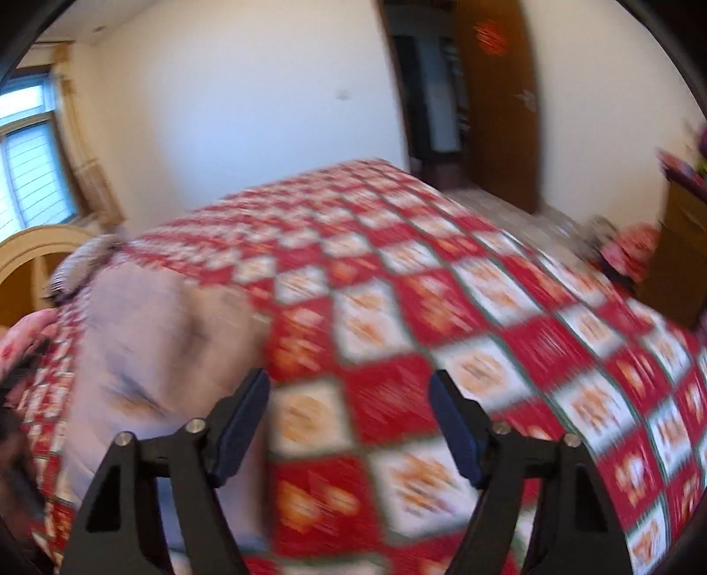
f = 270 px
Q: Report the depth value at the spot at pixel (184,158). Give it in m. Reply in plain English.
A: That's 1.67 m.
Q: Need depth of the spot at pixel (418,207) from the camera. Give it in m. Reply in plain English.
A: It's roughly 0.63 m from the lens.
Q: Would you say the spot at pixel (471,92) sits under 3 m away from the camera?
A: Yep
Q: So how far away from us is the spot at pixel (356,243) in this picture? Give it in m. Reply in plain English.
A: I'd say 0.54 m.
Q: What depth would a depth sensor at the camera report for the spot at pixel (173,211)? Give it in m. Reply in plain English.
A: It's about 1.89 m away.
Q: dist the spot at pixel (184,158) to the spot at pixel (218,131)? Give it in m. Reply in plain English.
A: approx 0.35 m
